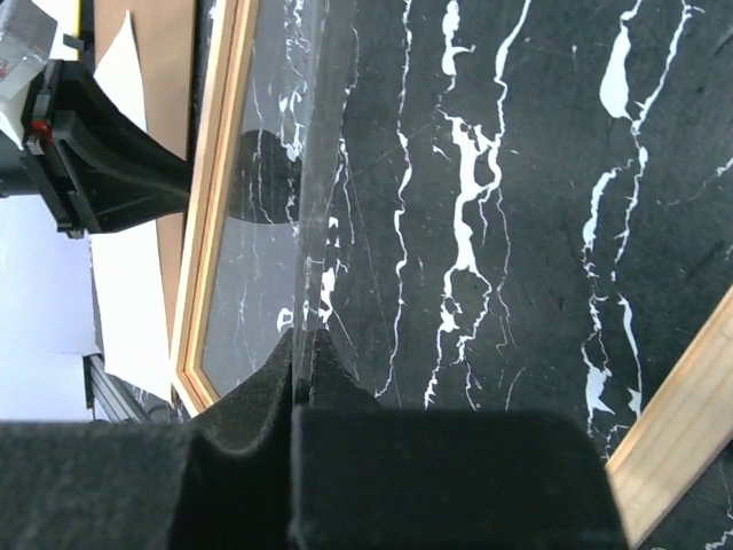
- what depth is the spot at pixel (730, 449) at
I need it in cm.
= 14.7
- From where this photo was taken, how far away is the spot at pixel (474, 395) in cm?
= 21.2
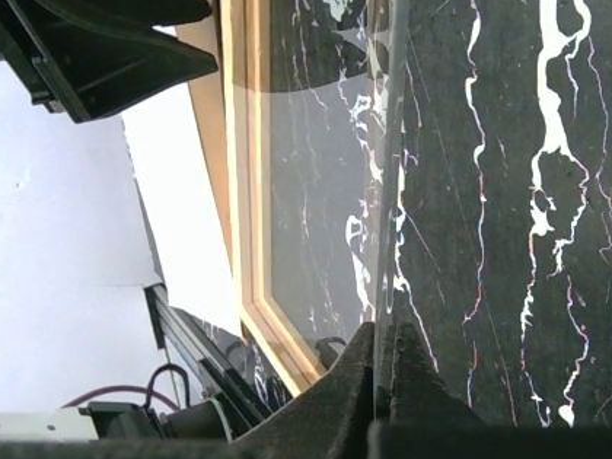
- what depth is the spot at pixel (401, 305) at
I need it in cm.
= 29.8
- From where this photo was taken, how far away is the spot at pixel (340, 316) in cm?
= 36.4
